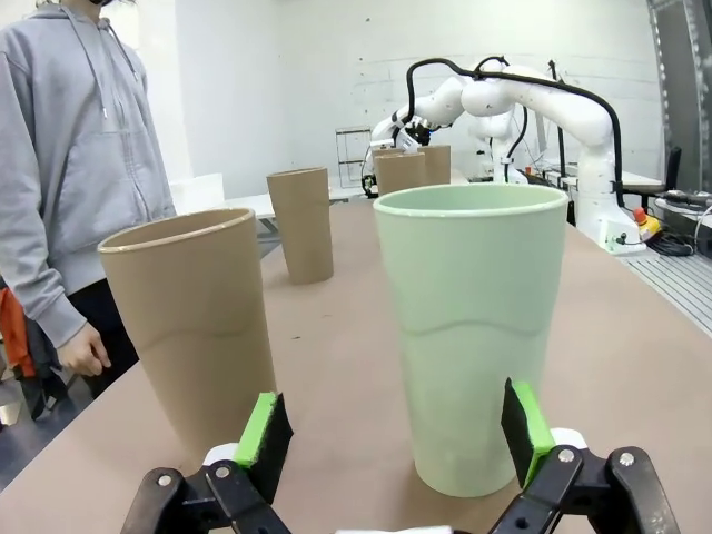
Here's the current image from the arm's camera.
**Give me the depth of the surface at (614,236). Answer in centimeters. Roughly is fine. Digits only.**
91

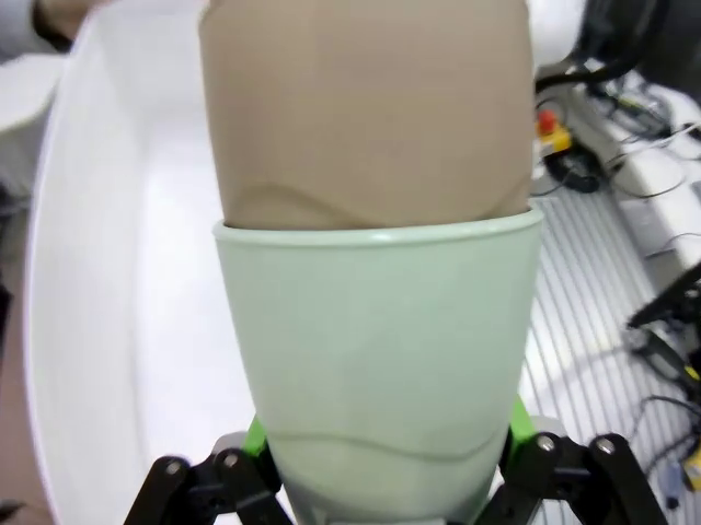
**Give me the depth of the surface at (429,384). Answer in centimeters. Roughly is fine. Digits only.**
7

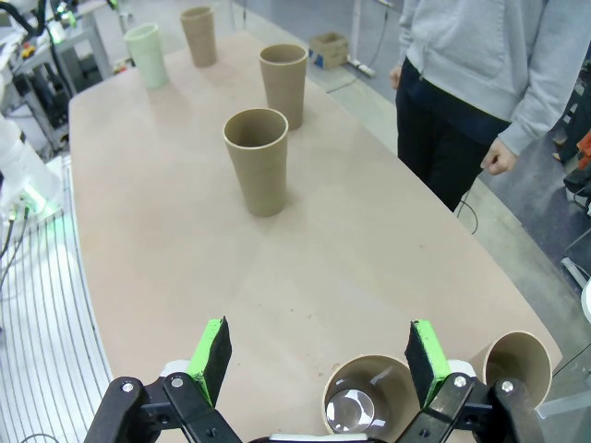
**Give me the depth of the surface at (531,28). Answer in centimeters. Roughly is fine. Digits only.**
44

